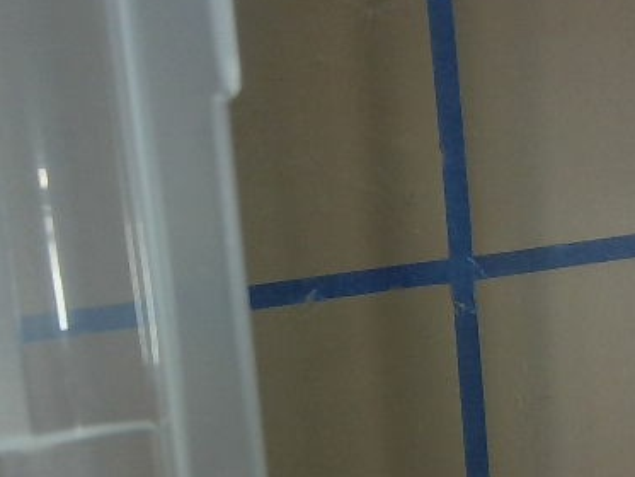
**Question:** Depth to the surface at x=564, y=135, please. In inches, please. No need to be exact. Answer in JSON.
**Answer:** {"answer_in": 12}

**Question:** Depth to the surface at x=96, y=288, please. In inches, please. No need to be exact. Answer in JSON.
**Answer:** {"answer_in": 12}

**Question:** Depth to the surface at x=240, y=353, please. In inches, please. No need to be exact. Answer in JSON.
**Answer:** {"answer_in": 12}

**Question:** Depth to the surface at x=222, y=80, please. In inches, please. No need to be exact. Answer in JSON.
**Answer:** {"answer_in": 12}

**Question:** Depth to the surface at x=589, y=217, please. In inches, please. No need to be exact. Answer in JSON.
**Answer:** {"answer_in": 13}

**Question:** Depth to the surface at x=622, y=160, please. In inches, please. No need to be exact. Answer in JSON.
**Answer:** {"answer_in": 12}

